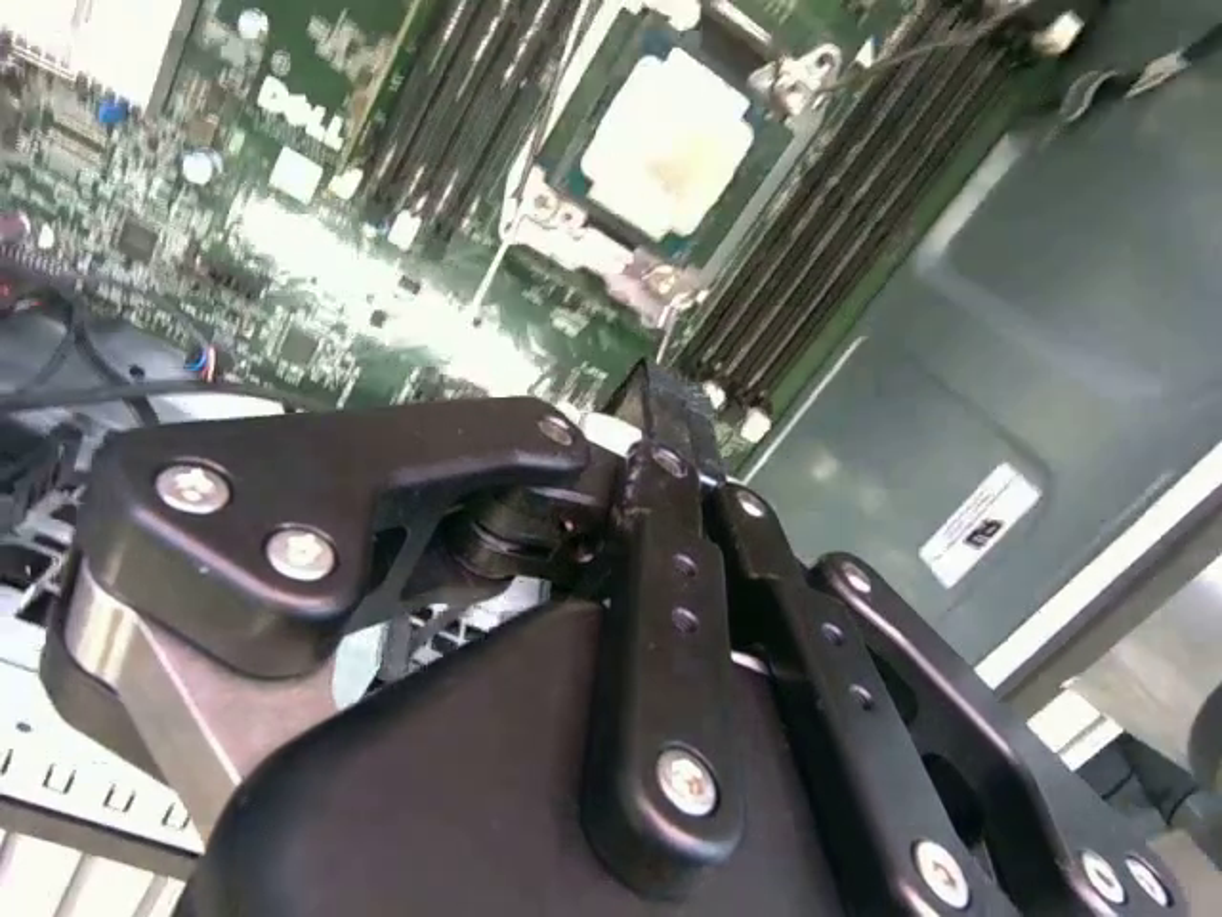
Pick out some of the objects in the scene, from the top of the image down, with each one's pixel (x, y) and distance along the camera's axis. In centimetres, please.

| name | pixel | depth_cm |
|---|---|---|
| black cable | [970, 35] | 23.1 |
| black memory slot | [440, 42] | 22.5 |
| black cable | [569, 42] | 22.8 |
| black memory slot | [485, 44] | 22.6 |
| black memory slot | [972, 100] | 24.2 |
| black memory slot | [900, 127] | 24.4 |
| black memory slot | [461, 169] | 24.2 |
| green motherboard | [235, 201] | 24.4 |
| black memory slot | [728, 310] | 26.8 |
| black cable | [86, 346] | 26.3 |
| black cable | [60, 356] | 25.6 |
| black cable | [44, 400] | 25.1 |

